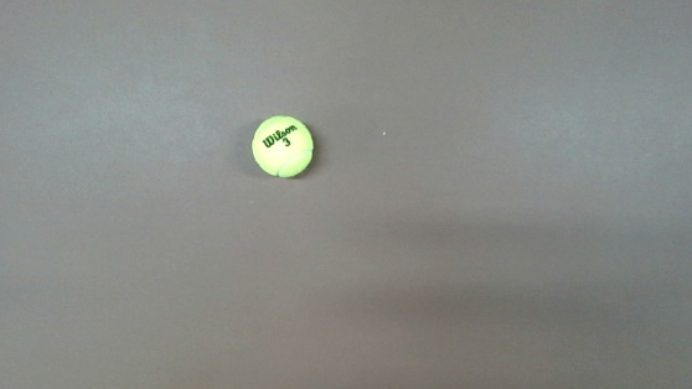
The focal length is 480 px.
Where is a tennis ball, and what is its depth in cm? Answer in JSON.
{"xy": [283, 145], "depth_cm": 52.1}
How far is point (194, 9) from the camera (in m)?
0.548
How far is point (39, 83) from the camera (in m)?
0.554
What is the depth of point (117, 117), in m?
0.566
